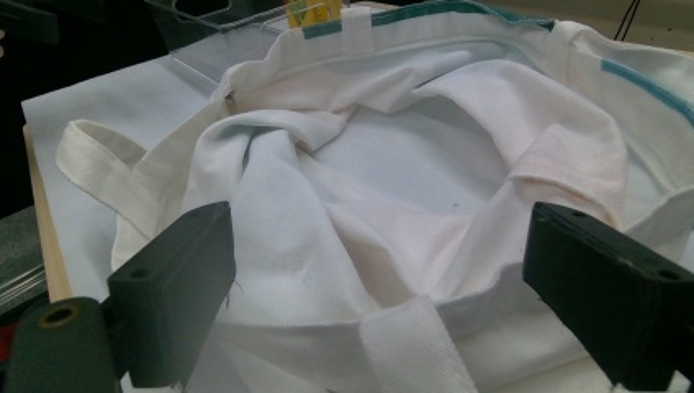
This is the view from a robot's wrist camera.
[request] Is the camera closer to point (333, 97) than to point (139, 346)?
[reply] No
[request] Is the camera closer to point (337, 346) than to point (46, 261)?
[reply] Yes
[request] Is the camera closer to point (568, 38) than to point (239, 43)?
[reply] Yes
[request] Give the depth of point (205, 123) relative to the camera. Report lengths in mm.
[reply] 240 millimetres
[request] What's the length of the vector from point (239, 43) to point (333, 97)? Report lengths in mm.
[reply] 117 millimetres
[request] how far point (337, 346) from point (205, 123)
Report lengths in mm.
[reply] 183 millimetres
